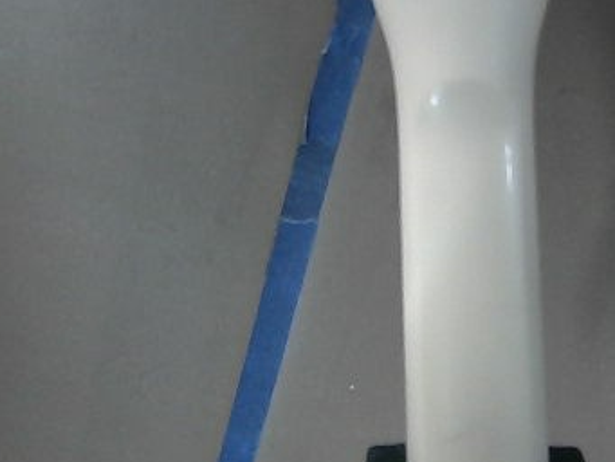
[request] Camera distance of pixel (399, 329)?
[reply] 23.6 cm.
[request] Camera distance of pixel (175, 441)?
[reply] 26.2 cm.
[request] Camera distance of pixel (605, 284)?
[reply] 22.1 cm.
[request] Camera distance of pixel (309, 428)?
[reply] 25.3 cm.
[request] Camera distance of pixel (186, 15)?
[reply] 21.6 cm.
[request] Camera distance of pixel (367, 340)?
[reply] 23.9 cm.
